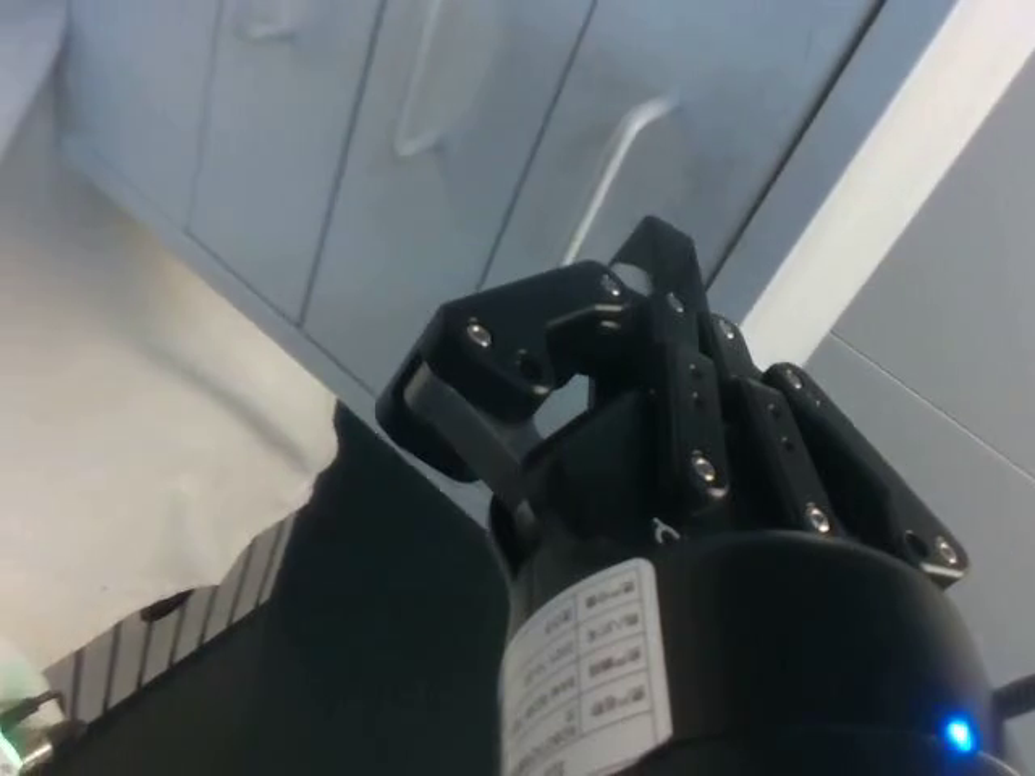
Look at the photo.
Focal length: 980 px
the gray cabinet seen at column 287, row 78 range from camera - 0.391 m
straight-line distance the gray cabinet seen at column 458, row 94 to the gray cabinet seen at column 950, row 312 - 0.999 m
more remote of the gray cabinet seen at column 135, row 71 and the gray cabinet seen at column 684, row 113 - The gray cabinet seen at column 135, row 71
